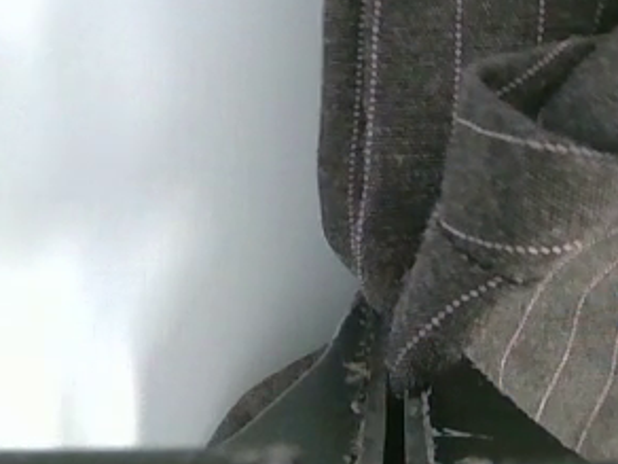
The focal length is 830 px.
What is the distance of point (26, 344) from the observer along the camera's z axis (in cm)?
16.7

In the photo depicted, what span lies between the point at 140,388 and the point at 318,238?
0.158ft

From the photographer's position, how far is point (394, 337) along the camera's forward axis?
0.377 feet

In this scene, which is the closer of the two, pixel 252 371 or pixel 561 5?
pixel 561 5

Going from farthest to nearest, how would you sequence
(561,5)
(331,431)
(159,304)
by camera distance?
(159,304) > (561,5) > (331,431)

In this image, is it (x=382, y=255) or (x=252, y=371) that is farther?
(x=252, y=371)

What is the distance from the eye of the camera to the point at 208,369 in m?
0.18

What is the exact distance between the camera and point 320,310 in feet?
0.59

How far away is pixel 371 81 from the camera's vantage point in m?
0.14

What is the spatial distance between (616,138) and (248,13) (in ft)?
0.23

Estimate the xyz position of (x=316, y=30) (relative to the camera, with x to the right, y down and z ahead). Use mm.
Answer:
(2, -38, 155)

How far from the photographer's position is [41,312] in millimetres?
165

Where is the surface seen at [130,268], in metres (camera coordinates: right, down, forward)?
(-0.034, 0.007, 0.165)

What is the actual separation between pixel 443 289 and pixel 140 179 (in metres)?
0.07

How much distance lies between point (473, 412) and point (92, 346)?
0.335 feet

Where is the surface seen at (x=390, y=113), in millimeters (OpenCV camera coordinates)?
(14, -20, 136)

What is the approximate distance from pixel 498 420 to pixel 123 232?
9.6 cm

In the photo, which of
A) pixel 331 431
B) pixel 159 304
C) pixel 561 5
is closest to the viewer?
pixel 331 431

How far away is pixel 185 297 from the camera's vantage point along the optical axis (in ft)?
0.56

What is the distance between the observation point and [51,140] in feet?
0.50

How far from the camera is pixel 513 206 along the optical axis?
118 millimetres

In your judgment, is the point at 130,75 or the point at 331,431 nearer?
the point at 331,431

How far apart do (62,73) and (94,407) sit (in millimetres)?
69
